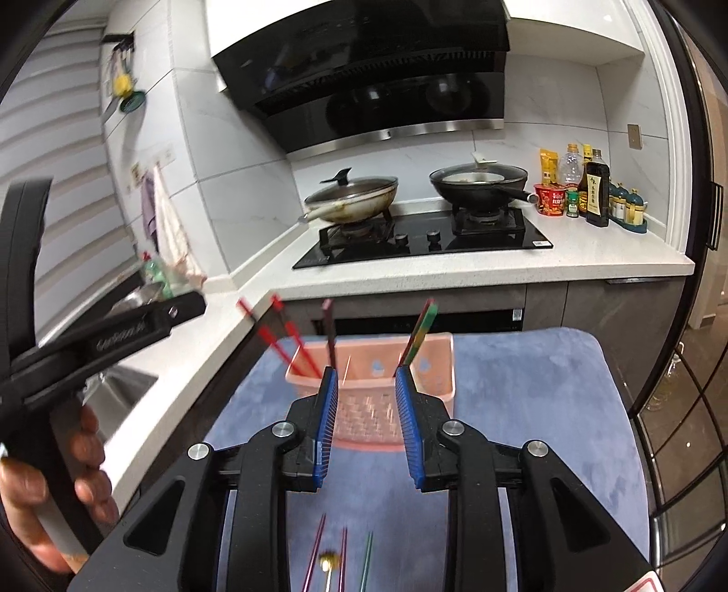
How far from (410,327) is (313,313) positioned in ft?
0.895

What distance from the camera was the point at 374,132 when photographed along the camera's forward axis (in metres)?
0.923

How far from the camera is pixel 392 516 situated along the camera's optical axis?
26.6 cm

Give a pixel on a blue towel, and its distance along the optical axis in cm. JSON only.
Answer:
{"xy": [523, 410], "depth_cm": 34.1}

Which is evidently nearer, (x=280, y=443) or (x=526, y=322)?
(x=280, y=443)

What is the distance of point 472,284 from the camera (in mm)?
622

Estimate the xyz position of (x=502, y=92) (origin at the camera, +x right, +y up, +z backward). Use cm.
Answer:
(46.4, 72.7, -67.1)

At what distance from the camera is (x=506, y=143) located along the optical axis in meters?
0.880

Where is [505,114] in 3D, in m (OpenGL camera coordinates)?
(0.545, 0.749, -0.812)

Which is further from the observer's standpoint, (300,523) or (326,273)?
(326,273)

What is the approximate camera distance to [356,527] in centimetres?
26.0

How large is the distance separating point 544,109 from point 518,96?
12.3 centimetres

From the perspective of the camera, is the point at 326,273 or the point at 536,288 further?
the point at 326,273

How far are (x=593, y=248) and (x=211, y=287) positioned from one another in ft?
3.783

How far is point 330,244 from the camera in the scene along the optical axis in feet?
2.997

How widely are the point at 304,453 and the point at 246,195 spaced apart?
3.166 ft

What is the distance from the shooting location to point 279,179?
1.045 m

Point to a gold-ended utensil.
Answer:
(326, 560)

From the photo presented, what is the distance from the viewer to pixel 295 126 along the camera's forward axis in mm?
901

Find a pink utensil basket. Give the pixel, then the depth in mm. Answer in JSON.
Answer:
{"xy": [432, 360], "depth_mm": 324}
